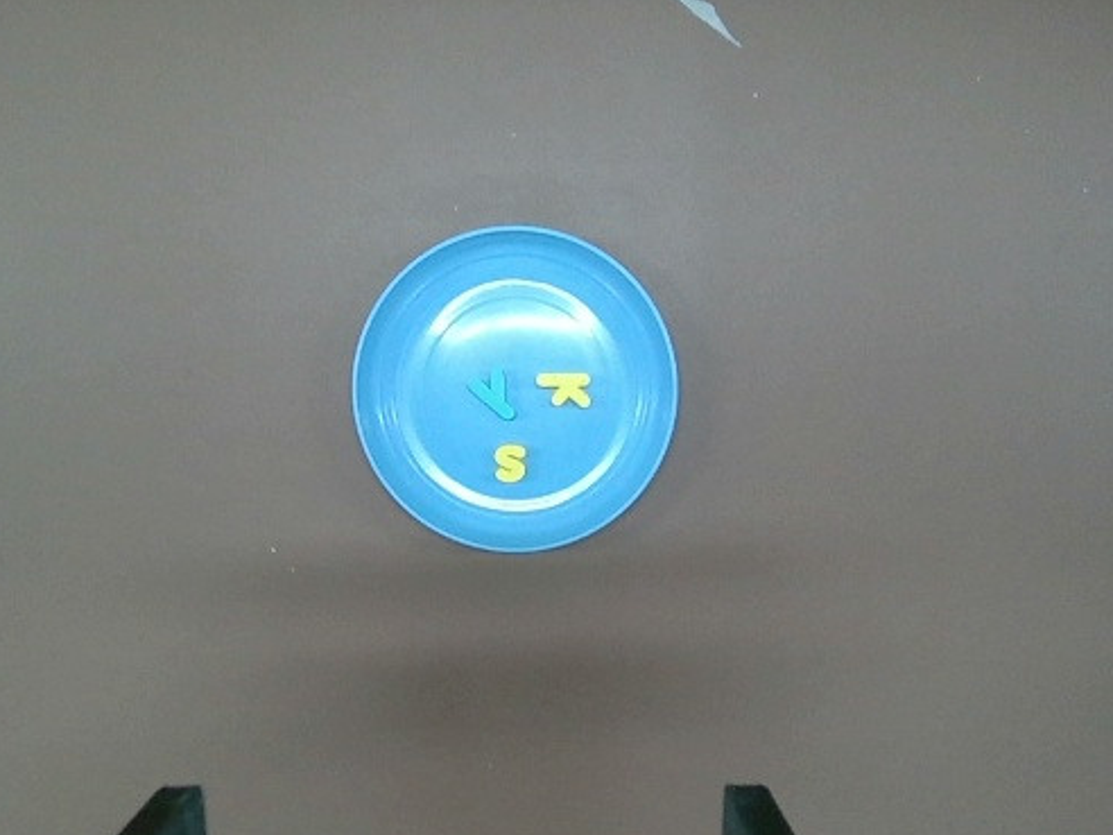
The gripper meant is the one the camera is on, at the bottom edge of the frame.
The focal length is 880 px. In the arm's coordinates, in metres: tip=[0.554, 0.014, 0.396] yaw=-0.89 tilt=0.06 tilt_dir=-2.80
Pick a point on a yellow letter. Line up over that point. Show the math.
Yellow letter: at (512, 453)
Spot straight below the gripper: (519, 483)
Gap right in the picture ≈ -0.004 m
Gap up in the picture ≈ 0.019 m
Picture right, in the arm's axes = (cos(yaw), sin(yaw)) = (cos(-0.89), sin(-0.89)) = (0.629, -0.777)
Picture up, in the arm's axes = (-sin(yaw), cos(yaw)) = (0.777, 0.629)
Move = gap right × picture right + gap up × picture up = -0.004 × (0.629, -0.777) + 0.019 × (0.777, 0.629) = (0.012, 0.015) m
Target = tip + move = (0.554, 0.014) + (0.012, 0.015) = (0.566, 0.029) m
Length of the move = √(0.012² + 0.015²) = 0.019 m
Lined up to begin with (within 0.02 m)? 0.019 < 0.02, so yes
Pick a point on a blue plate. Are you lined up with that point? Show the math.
Blue plate: at (512, 356)
Spot straight below the gripper: (519, 483)
Gap right in the picture ≈ -0.003 m
Gap up in the picture ≈ 0.079 m
Picture right, in the arm's axes = (cos(yaw), sin(yaw)) = (cos(-0.89), sin(-0.89)) = (0.629, -0.777)
Picture up, in the arm's axes = (-sin(yaw), cos(yaw)) = (0.777, 0.629)
Move = gap right × picture right + gap up × picture up = -0.003 × (0.629, -0.777) + 0.079 × (0.777, 0.629) = (0.059, 0.052) m
Target = tip + move = (0.554, 0.014) + (0.059, 0.052) = (0.613, 0.066) m
Length of the move = √(0.059² + 0.052²) = 0.079 m
Lined up (within 0.02 m)? 0.079 ≥ 0.02, so no
